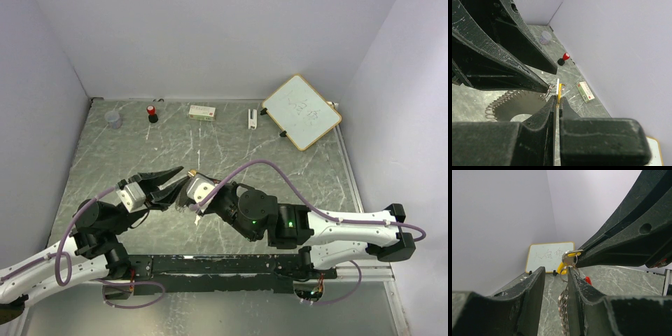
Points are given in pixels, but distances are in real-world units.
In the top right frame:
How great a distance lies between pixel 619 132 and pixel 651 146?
827 mm

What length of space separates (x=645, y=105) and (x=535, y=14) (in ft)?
2.58

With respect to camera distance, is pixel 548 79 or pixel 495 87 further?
pixel 548 79

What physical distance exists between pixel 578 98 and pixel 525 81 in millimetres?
604

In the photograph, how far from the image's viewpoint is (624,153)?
0.03m

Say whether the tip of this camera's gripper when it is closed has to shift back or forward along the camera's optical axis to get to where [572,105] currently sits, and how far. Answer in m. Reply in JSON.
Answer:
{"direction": "forward", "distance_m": 0.523}

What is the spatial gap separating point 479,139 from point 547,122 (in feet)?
0.16

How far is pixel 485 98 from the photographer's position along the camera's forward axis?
1.493 feet

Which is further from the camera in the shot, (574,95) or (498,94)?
(574,95)

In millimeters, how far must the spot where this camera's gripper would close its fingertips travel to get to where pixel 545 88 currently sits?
21

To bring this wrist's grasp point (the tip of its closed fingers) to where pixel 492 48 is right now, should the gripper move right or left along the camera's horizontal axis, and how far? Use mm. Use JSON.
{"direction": "left", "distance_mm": 55}

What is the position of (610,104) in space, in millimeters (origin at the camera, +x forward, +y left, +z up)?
(807, -276, -132)

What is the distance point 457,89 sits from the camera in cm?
42.2

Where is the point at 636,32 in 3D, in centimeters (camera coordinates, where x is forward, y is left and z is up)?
(62.6, -33.4, 22.9)

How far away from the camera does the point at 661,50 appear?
22.88 inches

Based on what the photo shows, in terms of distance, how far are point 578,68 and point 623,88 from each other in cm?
29.6

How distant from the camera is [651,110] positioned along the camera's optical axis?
0.67m

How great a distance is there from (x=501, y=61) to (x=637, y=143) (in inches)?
4.41

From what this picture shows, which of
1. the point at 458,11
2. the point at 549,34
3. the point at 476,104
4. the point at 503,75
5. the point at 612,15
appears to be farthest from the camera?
the point at 549,34

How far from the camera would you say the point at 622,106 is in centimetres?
76.2

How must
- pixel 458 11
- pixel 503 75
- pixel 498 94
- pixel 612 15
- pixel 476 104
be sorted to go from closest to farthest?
1. pixel 458 11
2. pixel 503 75
3. pixel 476 104
4. pixel 498 94
5. pixel 612 15

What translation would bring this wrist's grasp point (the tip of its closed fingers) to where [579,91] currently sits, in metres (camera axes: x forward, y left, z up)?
(0.600, -0.089, -0.035)

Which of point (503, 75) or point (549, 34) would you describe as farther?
point (549, 34)

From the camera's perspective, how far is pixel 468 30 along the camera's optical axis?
0.09m

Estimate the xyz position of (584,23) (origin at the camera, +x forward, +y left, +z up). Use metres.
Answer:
(0.777, -0.113, 0.337)

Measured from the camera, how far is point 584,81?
0.77 m

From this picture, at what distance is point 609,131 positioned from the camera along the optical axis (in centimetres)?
3.2
